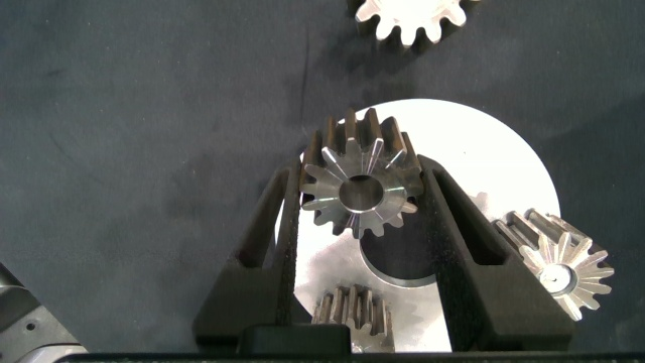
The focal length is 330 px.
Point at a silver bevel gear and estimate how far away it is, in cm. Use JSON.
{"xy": [348, 308], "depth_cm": 15.8}
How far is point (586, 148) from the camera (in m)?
0.146
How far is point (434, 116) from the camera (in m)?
0.146
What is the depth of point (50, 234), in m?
0.197
